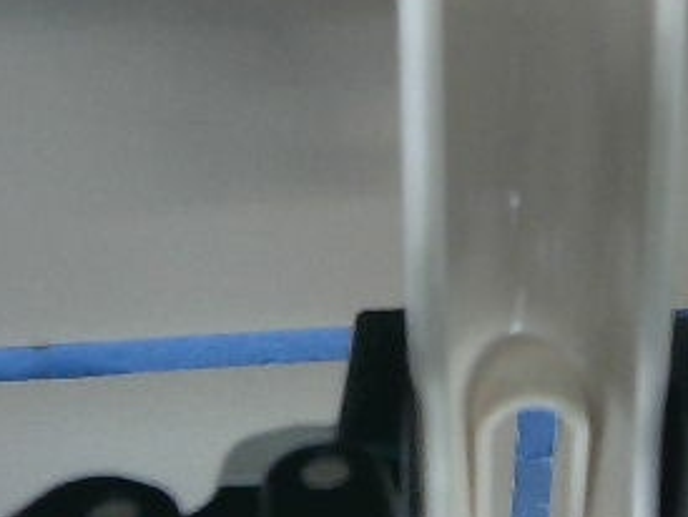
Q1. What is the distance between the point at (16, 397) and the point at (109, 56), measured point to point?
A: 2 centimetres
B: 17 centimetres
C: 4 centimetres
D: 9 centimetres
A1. D

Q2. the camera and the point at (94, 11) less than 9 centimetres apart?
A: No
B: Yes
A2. A

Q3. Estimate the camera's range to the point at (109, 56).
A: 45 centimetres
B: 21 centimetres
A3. B

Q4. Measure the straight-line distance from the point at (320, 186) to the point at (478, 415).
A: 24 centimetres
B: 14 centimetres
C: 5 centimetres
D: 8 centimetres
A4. D

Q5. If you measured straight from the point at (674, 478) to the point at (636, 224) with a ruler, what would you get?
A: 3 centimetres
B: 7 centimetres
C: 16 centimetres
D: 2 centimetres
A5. A

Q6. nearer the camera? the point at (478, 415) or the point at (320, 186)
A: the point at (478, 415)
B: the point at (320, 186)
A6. A

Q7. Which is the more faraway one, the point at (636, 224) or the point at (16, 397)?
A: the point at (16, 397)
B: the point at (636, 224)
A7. A

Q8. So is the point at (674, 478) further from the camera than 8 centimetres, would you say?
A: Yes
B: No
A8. A

